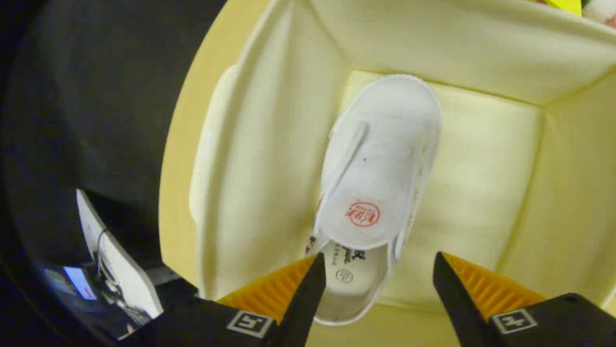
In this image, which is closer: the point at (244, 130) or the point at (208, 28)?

point at (244, 130)

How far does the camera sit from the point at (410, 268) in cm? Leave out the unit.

21.3

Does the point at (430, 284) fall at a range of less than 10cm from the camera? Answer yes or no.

no

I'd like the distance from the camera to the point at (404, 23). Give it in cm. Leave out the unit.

11.3

